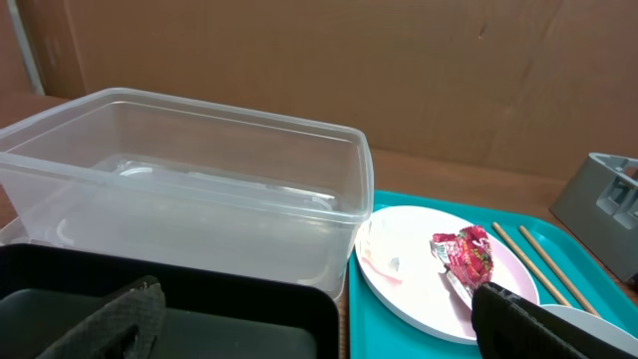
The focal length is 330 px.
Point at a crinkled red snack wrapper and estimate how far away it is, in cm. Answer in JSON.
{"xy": [462, 249], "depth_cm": 34.1}
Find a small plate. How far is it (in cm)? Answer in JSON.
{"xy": [411, 287], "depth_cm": 31.9}
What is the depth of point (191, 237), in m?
0.269
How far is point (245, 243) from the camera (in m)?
0.267
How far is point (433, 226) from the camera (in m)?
0.402
